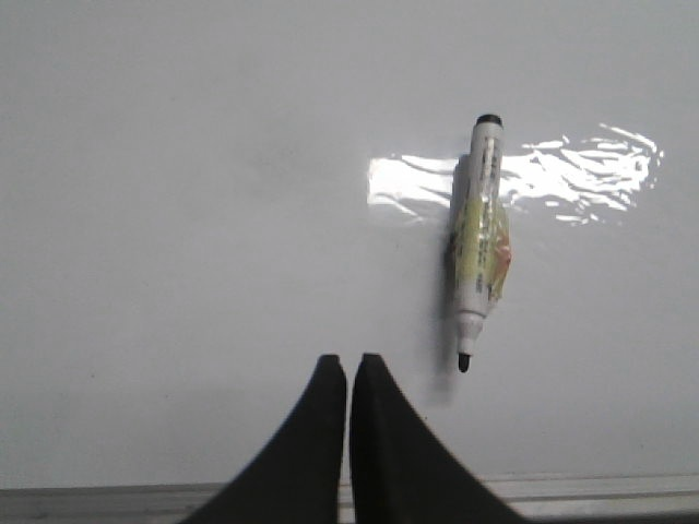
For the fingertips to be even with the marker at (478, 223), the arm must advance 14.2 cm.
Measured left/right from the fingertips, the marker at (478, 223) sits 6.3 cm to the right.
